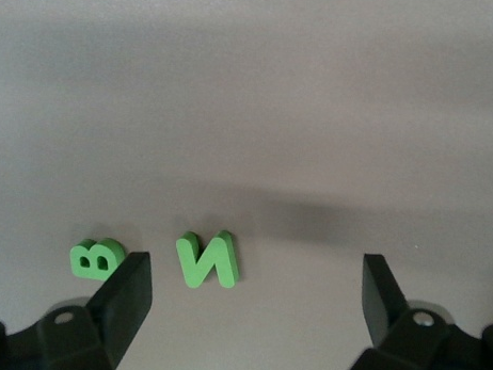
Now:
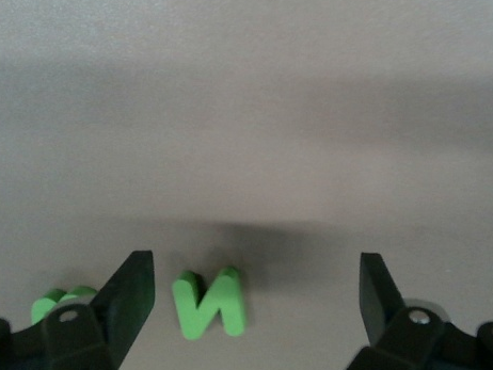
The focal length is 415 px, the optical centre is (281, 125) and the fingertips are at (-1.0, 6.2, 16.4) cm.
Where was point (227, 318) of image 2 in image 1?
[221, 273]
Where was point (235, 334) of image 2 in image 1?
[228, 286]
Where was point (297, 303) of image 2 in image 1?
[282, 263]
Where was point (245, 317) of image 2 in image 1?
[237, 273]
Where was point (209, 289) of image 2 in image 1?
[206, 248]
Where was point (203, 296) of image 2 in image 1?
[201, 253]
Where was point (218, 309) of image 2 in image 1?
[214, 265]
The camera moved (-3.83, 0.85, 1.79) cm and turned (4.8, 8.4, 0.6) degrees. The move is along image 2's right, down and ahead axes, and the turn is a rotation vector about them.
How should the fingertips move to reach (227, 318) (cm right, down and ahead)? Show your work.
Match in image 1: (221, 273)
Lens distortion: small
Without the rotation = (221, 273) rotated by (-4.8, -8.4, -0.6) degrees = (156, 320)
Parallax in x = 156 − 227 = -71 px
Pixels from centre = 156 − 281 = -125 px
Depth = (focal length × move right − pixels from centre × move ahead) / parallax = (415 × (-3.83) − (-125) × 1.79) / (-71) = (-1589.45 − (-223.75)) / (-71) = -1365.7 / (-71) = 19.2 cm
Right of the camera = (x − centre x) × depth / focal length = (227 − 281) × 19.2 / 415 = -2.5 cm
Down from the camera = (y − centre y) × depth / focal length = (318 − 125) × 19.2 / 415 = 8.9 cm
Offset = (right, down, depth) − fingertips = (-2.5, 8.9, 19.2) − (-1.0, 6.2, 16.4) = (-1.5, 2.7, 2.8) cm
Between the fingers? no
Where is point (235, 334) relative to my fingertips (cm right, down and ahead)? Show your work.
Match in image 1: (228, 286)
Lens distortion: small
Without the rotation = (228, 286) rotated by (-4.8, -8.4, -0.6) degrees = (163, 334)
Parallax in x = 163 − 235 = -72 px
Pixels from centre = 163 − 281 = -118 px
Depth = (focal length × move right − pixels from centre × move ahead) / parallax = (415 × (-3.83) − (-118) × 1.79) / (-72) = (-1589.45 − (-211.22)) / (-72) = -1378.23 / (-72) = 19.1 cm
Right of the camera = (x − centre x) × depth / focal length = (235 − 281) × 19.1 / 415 = -2.1 cm
Down from the camera = (y − centre y) × depth / focal length = (334 − 125) × 19.1 / 415 = 9.6 cm
Offset = (right, down, depth) − fingertips = (-2.1, 9.6, 19.1) − (-1.0, 6.2, 16.4) = (-1.1, 3.4, 2.7) cm
Between the fingers? no
